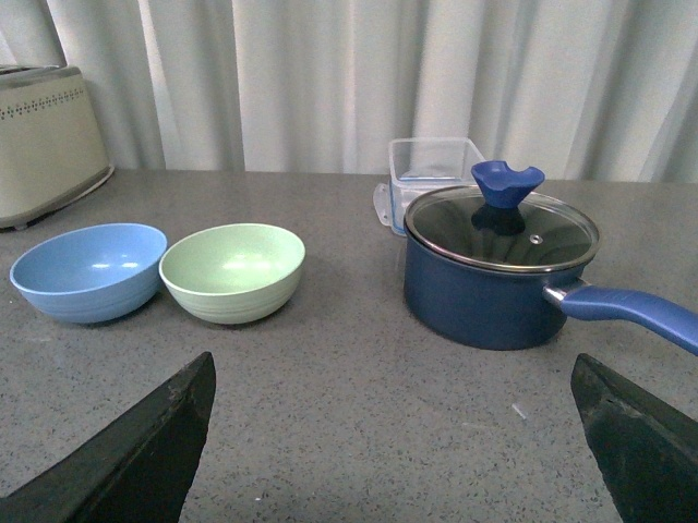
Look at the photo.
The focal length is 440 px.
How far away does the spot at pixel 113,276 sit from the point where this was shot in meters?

0.460

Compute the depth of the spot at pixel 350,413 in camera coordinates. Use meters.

0.319

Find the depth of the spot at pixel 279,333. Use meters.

0.398

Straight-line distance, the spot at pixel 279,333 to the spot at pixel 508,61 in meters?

0.579

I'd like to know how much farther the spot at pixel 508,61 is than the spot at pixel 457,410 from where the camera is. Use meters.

0.364

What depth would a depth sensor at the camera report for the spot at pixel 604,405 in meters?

0.088

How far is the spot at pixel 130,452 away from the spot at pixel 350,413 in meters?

0.266

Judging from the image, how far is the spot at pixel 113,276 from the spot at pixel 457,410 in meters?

0.372

